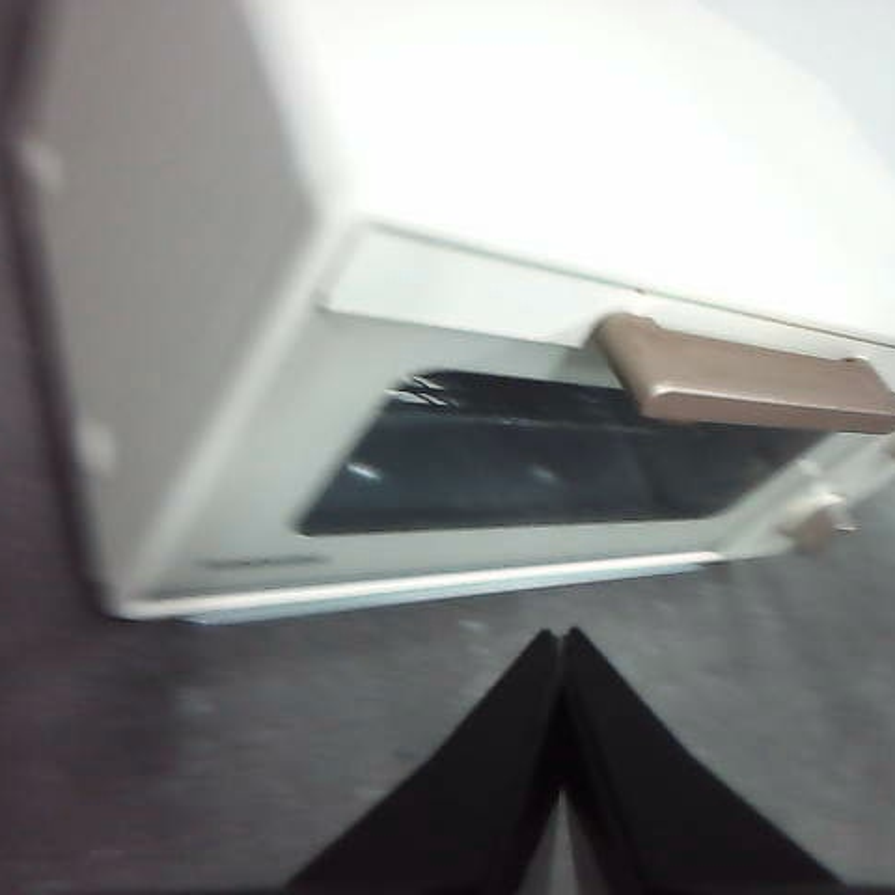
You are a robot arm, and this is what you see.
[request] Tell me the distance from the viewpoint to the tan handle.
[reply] About 21.8 centimetres from the camera.
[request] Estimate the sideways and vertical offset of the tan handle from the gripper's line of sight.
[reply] 3.1 centimetres right and 1.2 centimetres up in the tool frame.
